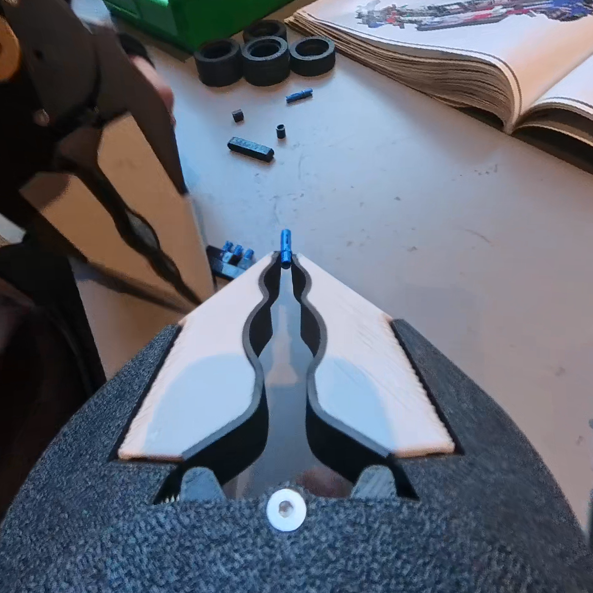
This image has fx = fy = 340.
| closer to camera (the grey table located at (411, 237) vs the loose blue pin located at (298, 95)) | the grey table |
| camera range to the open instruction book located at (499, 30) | 0.254 meters |
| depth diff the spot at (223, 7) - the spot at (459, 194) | 0.100 meters |
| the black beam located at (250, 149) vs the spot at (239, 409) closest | the spot at (239, 409) |
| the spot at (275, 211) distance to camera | 0.236 meters |
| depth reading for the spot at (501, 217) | 0.218 meters |
